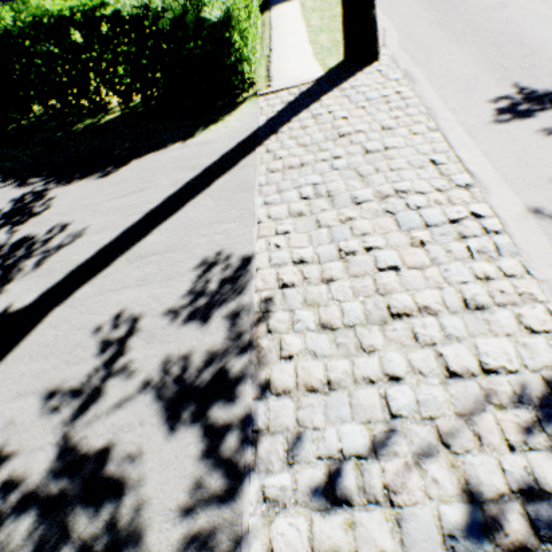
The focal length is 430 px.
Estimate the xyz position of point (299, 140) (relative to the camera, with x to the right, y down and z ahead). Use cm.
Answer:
(44, -266, 808)

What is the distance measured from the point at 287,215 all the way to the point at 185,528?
164 inches

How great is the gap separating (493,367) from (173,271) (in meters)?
4.06

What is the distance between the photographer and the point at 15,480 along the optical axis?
14.4ft

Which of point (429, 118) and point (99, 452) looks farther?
point (429, 118)

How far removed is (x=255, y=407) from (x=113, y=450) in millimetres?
1468

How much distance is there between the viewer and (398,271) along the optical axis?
17.4 ft

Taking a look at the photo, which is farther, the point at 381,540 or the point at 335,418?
the point at 335,418

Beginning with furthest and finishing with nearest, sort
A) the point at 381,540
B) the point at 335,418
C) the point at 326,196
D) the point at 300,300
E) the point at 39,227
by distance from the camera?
the point at 39,227
the point at 326,196
the point at 300,300
the point at 335,418
the point at 381,540

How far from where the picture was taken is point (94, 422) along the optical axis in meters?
4.67

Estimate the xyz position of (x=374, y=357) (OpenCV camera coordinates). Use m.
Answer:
(0.99, 0.79, 4.58)

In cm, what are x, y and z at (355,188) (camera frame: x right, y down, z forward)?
(123, -139, 662)

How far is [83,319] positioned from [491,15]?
12468 millimetres

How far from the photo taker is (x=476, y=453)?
151 inches

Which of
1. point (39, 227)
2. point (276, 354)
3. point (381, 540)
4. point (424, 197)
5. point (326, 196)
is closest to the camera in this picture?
point (381, 540)

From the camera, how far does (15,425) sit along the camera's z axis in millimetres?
4807

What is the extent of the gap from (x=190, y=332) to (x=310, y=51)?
9.52m

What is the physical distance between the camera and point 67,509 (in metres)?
4.11

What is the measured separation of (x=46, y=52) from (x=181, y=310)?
8.72 meters

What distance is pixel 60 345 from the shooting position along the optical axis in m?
5.51

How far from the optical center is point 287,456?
4099 mm

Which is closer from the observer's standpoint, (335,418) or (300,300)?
(335,418)

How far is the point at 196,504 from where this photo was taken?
156 inches
